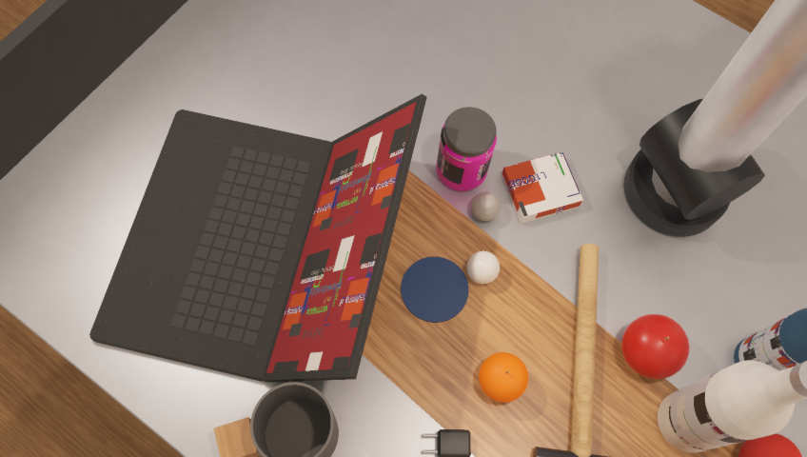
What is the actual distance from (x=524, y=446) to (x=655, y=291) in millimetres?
272

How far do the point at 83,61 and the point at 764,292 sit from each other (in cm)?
97.5

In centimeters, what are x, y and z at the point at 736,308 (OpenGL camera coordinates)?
(43.9, -10.6, -100.1)

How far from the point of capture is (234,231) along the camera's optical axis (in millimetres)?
1009

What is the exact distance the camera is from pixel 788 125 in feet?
3.625

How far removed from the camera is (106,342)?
0.952 metres

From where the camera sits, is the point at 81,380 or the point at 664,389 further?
the point at 81,380

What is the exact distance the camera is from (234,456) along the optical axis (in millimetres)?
877

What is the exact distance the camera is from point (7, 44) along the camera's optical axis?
92.8 centimetres

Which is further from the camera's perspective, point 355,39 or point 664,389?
point 355,39

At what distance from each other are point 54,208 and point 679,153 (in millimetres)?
822

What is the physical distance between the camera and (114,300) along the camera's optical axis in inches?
38.27

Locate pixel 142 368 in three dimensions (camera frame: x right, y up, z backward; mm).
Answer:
(-328, -176, -953)

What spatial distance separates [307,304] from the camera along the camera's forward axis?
36.13 inches

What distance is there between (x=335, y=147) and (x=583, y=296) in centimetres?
38.9

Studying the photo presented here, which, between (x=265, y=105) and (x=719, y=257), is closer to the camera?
(x=719, y=257)

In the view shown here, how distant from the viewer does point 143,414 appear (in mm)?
932
